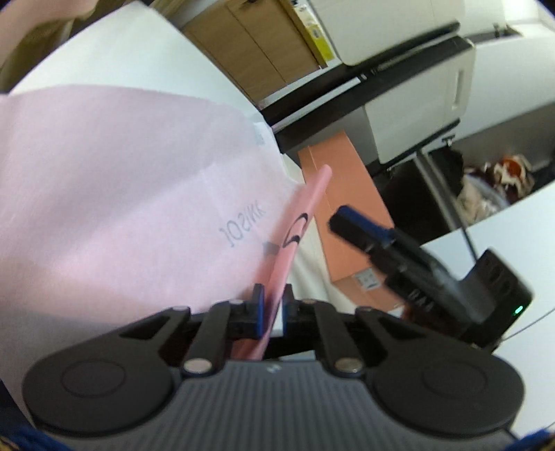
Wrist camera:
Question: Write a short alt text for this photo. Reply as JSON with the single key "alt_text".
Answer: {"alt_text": "A black gripper at the edge of a pale pink item with lettering, with an orange-brown box and white furniture behind it."}

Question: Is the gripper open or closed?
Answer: Closed on the pink material

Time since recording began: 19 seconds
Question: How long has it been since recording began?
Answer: 19 seconds

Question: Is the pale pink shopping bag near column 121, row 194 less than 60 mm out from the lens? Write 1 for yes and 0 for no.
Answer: 0

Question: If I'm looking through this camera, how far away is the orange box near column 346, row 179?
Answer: 476 mm

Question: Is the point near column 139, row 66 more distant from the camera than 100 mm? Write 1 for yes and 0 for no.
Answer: 1

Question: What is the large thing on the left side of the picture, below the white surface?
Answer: It looks like a pale pink bag with some lettering on it.

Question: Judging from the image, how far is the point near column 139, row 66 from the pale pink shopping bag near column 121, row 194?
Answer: 133 mm

